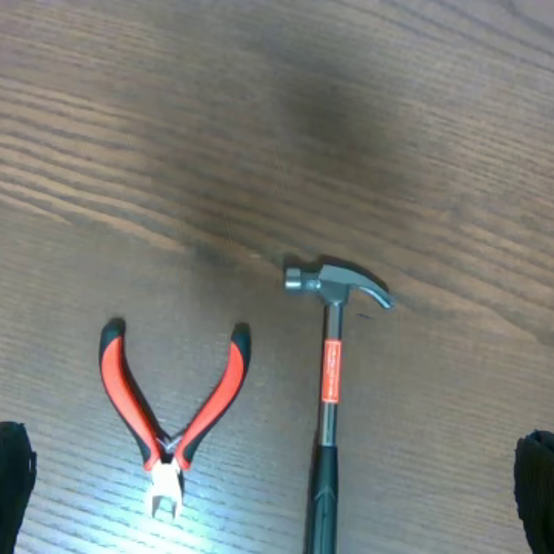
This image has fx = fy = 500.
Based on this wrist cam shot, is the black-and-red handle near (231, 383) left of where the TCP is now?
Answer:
yes
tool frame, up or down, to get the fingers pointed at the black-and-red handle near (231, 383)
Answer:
down
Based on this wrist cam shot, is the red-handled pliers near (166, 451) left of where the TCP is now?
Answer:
yes
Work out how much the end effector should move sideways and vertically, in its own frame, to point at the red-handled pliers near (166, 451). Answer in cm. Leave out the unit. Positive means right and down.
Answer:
-6.1, 13.6
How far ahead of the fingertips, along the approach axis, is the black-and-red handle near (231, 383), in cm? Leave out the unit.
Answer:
15.4
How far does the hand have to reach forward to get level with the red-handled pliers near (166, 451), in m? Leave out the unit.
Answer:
0.135
